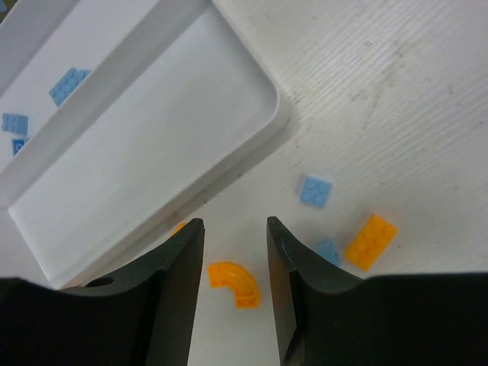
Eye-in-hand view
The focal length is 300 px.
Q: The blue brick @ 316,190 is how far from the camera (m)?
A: 0.193 m
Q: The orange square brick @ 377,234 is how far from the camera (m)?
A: 0.176 m
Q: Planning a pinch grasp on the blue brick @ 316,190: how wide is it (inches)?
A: 0.7 in
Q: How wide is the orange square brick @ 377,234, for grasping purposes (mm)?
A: 17 mm
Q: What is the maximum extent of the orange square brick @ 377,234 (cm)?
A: 3.1 cm
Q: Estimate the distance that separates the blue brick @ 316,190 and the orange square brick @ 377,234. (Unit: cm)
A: 4.4 cm
